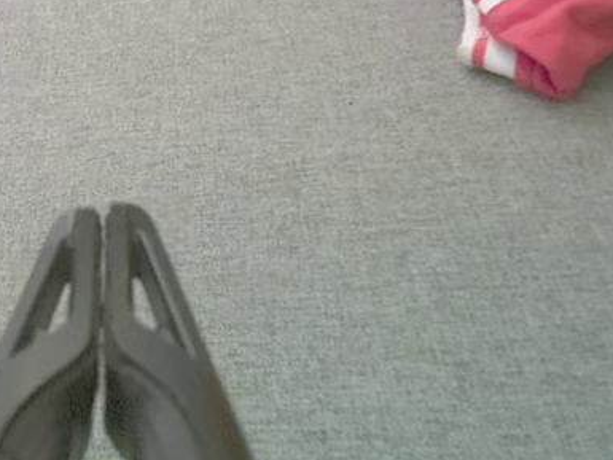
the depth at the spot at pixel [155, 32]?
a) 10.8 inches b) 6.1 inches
a
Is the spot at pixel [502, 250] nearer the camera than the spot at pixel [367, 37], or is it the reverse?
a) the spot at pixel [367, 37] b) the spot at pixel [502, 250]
b
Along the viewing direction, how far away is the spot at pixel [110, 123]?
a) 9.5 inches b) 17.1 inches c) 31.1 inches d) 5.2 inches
a
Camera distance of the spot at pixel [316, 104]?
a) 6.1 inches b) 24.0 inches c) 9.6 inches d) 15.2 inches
c
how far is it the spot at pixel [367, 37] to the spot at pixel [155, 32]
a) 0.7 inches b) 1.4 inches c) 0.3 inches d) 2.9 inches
d
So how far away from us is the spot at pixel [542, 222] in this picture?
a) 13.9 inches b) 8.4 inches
b
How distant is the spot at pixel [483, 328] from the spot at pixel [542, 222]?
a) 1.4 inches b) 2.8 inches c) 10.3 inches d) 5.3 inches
a
